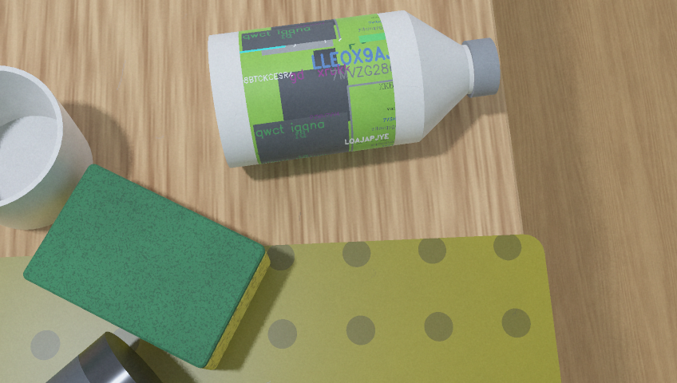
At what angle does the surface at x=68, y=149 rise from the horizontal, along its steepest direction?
87°
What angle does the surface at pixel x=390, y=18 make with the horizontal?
37°
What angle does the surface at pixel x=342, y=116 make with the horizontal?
48°
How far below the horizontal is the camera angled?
74°
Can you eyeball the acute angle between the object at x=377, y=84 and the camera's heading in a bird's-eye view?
80°
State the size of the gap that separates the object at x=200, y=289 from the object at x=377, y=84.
0.03 m
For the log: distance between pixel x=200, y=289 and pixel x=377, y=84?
0.13 m
